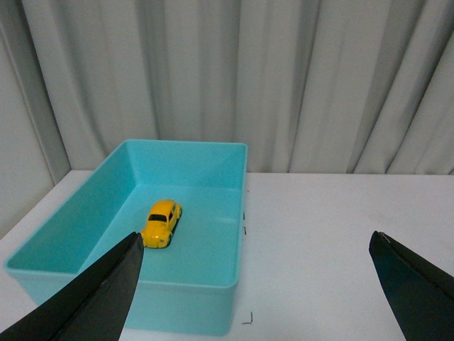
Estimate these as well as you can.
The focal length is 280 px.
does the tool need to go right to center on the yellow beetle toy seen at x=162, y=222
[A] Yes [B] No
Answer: [B] No
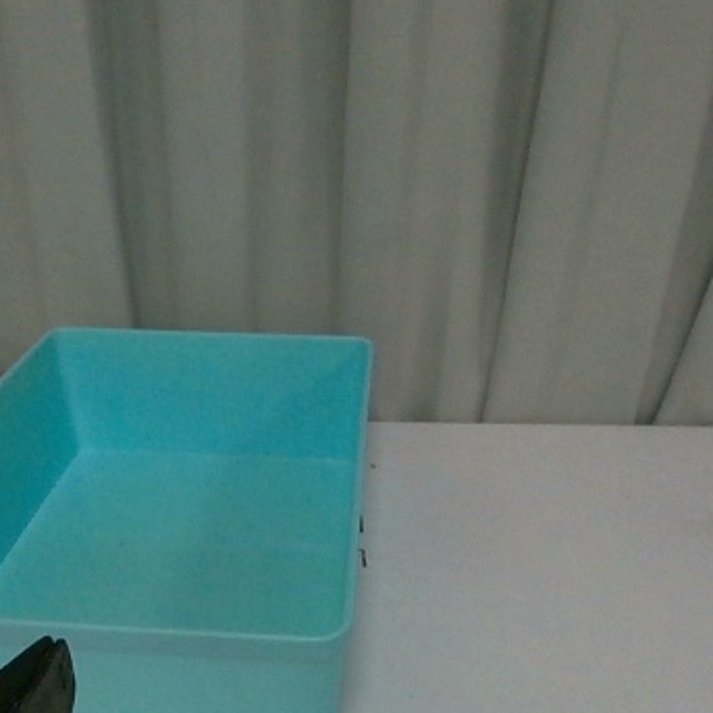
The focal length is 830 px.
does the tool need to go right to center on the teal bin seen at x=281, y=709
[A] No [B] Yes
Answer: [A] No
